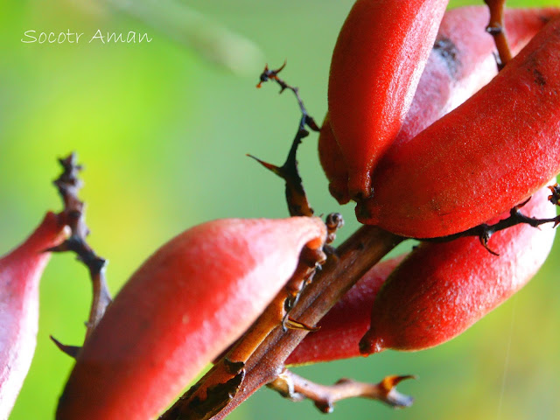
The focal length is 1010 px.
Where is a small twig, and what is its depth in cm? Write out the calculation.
Location: (80, 241)
Opposite edges: (66, 158), (90, 333)
Apparent span = √((90 − 66)² + (333 − 158)²) = 177 px
Physical span ≈ 4.2 cm
Depth = focal length × physical span ÷ apparent span = 1010 × 4.2 ÷ 177 = 24.0 cm
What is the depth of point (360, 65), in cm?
20.8
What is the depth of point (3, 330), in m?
0.216
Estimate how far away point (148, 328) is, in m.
0.179
